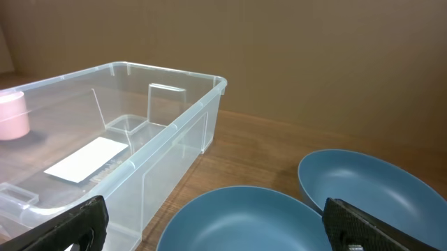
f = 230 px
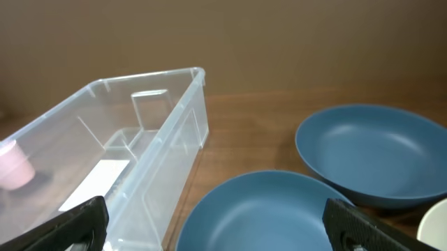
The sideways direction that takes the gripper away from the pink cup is right.
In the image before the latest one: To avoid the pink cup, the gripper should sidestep right.
